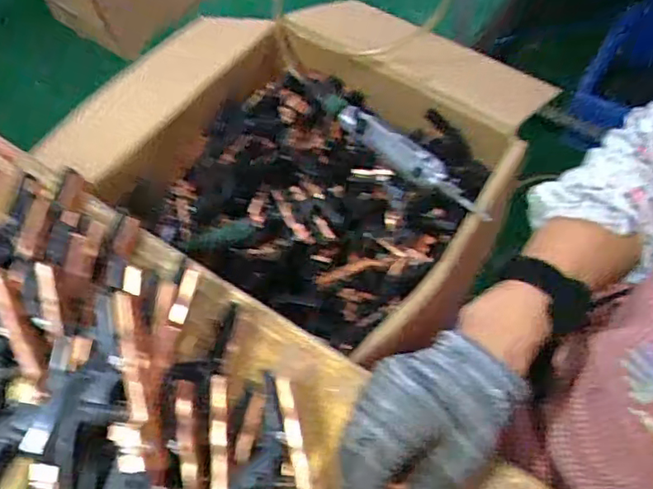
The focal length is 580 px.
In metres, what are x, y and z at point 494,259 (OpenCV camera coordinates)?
(0.167, 0.015, 0.574)

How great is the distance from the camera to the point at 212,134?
74.6 centimetres

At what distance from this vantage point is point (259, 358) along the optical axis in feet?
1.378

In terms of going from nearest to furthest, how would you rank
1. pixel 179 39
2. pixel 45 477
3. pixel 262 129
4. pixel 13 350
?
pixel 45 477, pixel 13 350, pixel 262 129, pixel 179 39

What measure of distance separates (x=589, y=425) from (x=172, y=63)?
0.671 m

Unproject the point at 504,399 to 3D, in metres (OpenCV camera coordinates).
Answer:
(0.099, 0.086, 0.319)

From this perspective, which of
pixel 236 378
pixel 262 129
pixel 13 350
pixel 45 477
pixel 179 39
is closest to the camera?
pixel 45 477

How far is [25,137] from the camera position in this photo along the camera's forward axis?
2003 mm

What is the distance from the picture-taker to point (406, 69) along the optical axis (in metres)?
0.675

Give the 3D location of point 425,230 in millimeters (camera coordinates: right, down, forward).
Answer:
(115, -16, 667)

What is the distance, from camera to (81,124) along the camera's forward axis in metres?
0.807

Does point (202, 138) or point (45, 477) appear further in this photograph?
point (202, 138)

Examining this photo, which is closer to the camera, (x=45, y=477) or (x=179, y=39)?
(x=45, y=477)

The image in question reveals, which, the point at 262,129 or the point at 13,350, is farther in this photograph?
the point at 262,129

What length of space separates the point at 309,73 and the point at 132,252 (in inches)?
15.24

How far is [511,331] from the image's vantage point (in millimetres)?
355

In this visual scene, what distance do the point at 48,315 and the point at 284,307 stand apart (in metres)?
0.335

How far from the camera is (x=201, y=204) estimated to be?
0.718 m

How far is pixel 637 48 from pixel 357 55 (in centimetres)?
98.3

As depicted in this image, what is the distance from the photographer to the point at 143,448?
11.90 inches

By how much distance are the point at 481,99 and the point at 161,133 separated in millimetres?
391

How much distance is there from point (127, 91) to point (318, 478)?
2.052 feet

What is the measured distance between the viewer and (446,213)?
673mm
